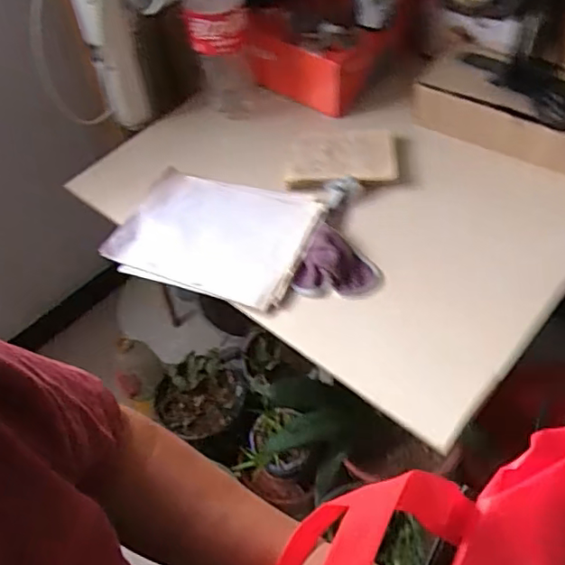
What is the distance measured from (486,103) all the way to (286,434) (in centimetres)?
70.8

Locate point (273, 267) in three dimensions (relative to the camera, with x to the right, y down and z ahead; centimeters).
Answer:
(-1.4, -2.3, 89.1)

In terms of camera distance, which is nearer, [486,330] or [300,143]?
[486,330]

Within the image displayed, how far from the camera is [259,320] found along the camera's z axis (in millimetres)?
840

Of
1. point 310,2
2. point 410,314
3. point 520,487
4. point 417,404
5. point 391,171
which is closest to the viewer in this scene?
point 520,487

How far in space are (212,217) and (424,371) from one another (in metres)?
0.419

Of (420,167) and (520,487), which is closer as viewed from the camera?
(520,487)

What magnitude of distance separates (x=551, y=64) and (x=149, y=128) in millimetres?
724

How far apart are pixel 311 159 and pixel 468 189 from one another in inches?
10.59

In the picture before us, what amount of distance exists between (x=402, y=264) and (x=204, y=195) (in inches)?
13.65

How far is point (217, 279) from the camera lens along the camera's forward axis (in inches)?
34.10

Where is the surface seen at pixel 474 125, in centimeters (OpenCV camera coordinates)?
(32.6, -26.7, 99.3)

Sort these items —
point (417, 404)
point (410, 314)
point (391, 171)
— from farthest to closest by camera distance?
point (391, 171) → point (410, 314) → point (417, 404)

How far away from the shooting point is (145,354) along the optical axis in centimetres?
128.7

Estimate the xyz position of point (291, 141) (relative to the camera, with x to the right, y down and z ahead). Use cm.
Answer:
(1.5, -25.0, 103.4)

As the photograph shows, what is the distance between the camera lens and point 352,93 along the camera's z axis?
3.804 feet

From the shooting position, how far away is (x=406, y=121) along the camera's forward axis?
3.470 feet

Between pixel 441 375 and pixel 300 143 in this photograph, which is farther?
pixel 300 143

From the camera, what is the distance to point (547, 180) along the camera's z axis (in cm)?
95.5

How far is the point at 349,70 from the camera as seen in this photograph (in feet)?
3.538

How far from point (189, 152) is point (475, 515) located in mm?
881

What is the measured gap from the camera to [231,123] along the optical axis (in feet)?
3.594

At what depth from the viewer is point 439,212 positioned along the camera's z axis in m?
0.947
